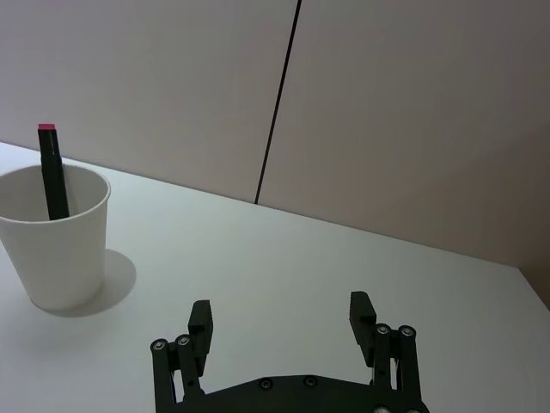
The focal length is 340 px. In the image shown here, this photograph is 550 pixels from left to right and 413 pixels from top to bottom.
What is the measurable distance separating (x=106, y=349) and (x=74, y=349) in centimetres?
2.6

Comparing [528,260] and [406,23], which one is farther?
[528,260]

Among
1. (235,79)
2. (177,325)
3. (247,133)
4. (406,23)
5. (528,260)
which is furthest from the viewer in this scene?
(528,260)

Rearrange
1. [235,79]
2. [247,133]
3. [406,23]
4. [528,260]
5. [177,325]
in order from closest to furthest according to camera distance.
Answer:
[177,325] → [406,23] → [235,79] → [247,133] → [528,260]

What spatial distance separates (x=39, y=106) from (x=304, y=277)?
0.443 metres

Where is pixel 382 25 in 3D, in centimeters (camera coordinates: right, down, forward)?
(12.2, -20.2, 37.4)

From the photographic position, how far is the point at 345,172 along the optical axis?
0.481 m

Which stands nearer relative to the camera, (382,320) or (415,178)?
(382,320)

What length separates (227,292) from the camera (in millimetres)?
376

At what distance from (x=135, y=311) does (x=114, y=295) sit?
0.030 metres

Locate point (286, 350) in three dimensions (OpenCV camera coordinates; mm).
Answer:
(13, 142, 333)

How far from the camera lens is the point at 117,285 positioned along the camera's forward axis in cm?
35.1

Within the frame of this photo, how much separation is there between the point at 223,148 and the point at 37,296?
284 millimetres

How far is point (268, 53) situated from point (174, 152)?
197 mm

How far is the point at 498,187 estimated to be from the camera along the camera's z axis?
1.513 feet

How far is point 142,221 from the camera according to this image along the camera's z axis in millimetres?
441

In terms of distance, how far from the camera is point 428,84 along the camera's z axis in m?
0.402

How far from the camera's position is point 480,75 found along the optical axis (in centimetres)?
38.8

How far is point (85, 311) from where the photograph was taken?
12.52 inches

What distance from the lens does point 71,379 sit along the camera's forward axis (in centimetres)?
27.0

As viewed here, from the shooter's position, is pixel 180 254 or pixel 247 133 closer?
pixel 180 254

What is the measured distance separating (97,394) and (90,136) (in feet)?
1.204

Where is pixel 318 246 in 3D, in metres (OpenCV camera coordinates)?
(0.063, 0.055, 0.475)
